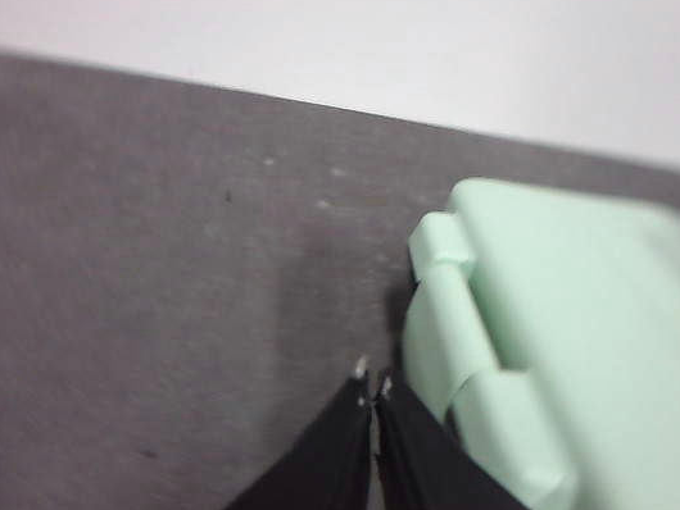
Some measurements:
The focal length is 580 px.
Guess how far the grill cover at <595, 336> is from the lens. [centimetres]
22.8

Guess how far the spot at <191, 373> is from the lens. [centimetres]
29.3

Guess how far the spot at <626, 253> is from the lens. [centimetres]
29.9

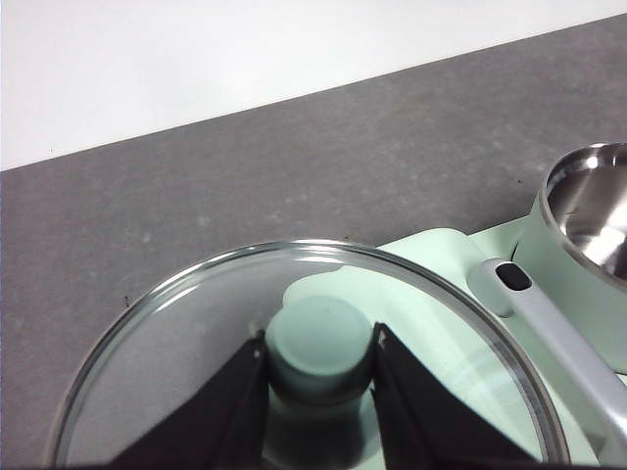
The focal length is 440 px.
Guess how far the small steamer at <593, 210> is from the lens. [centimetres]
36.8

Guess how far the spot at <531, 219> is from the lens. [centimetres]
33.7

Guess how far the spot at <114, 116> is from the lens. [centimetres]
58.5

